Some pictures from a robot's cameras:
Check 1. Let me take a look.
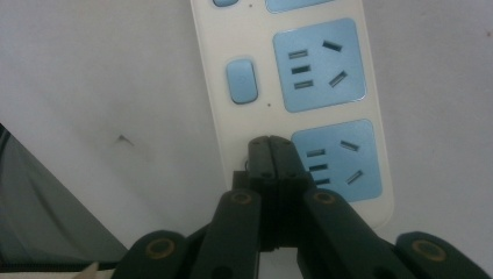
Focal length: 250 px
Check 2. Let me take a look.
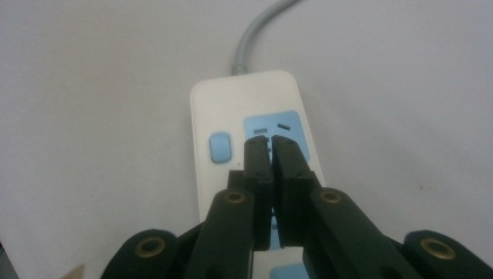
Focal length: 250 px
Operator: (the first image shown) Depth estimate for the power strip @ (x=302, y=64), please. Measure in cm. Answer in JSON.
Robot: {"estimate_cm": 10.4}
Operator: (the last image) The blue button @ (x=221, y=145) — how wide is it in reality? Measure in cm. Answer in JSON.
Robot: {"estimate_cm": 1.2}
